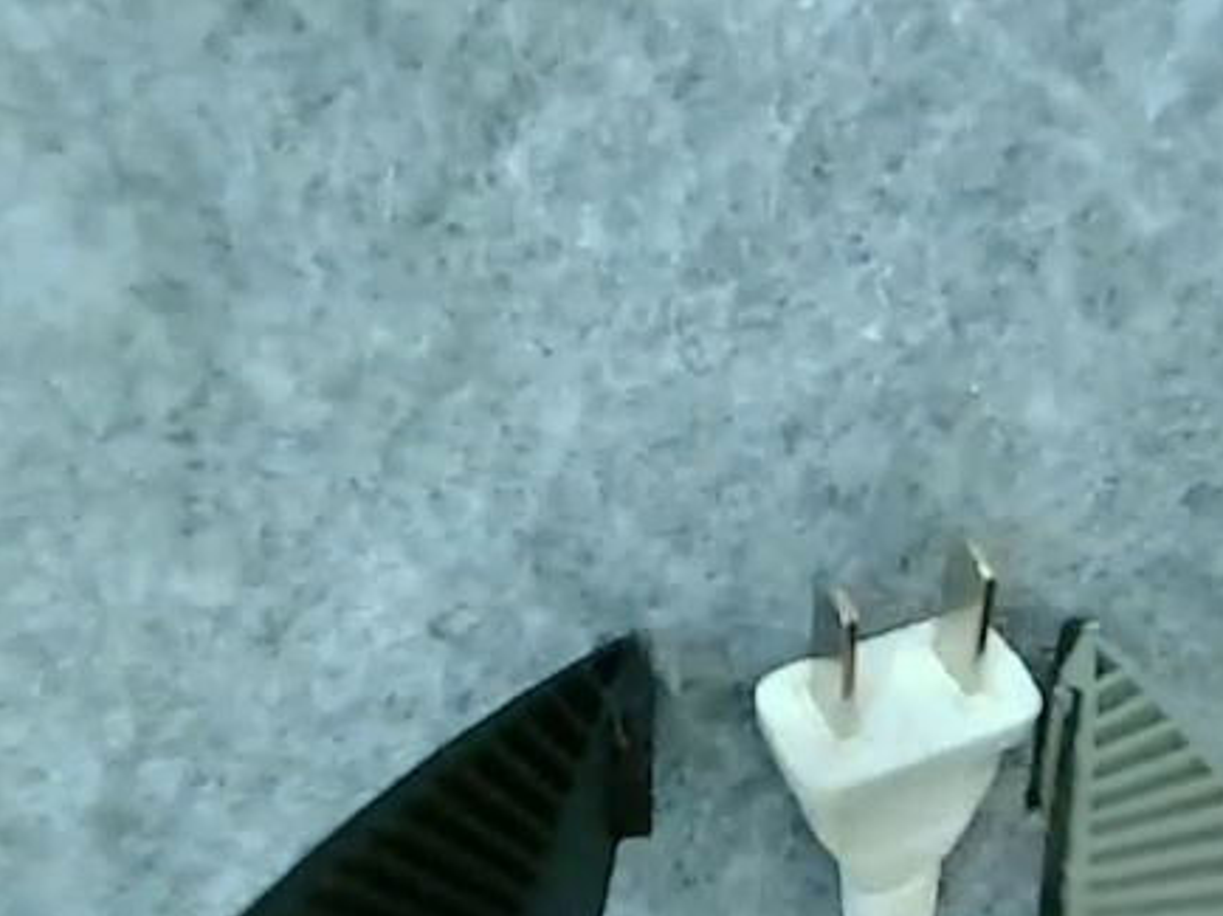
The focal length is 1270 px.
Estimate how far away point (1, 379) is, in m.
0.093
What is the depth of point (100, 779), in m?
0.113
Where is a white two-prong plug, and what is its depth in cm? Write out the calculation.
Position in the image: (900, 737)
Edge pixels: (799, 803), (1041, 710)
Apparent size = √((1041 − 799)² + (803 − 710)²) = 259 px
Real size ≈ 2.4 cm
Depth = focal length × real size / apparent size = 1270 × 2.4 / 259 = 11.8 cm
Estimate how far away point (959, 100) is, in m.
0.095
